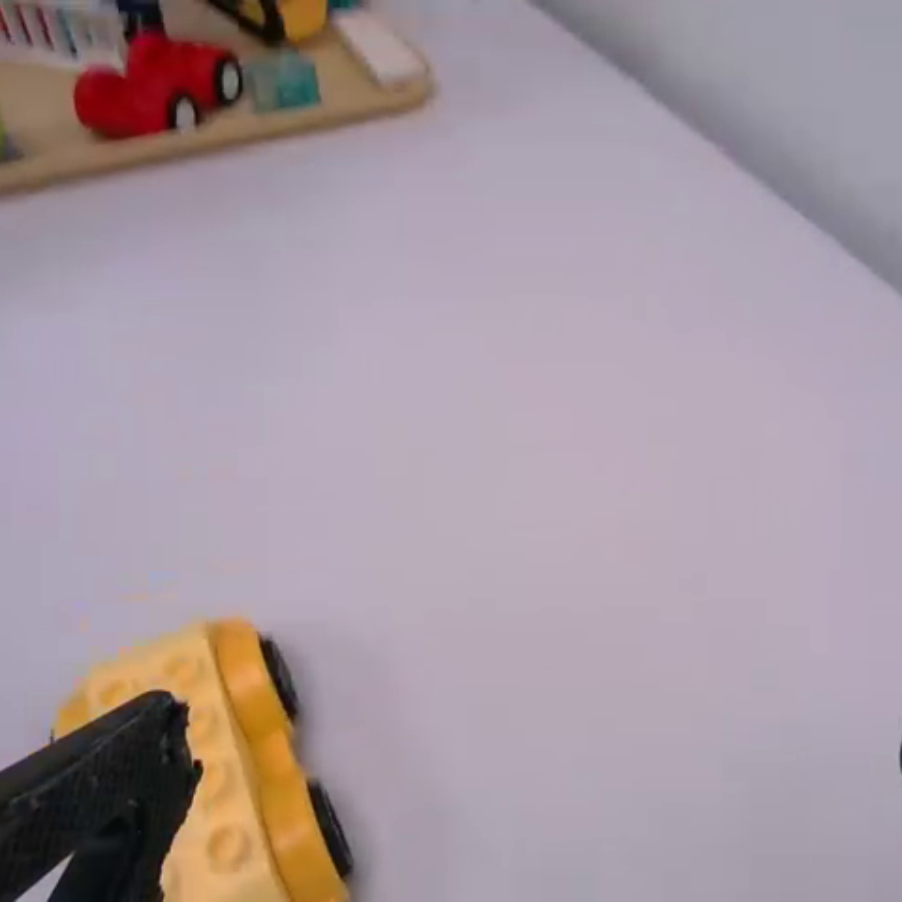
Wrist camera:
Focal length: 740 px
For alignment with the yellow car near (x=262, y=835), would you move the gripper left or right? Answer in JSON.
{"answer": "left"}
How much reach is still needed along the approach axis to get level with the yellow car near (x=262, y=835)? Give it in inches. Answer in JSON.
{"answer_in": 1.9}
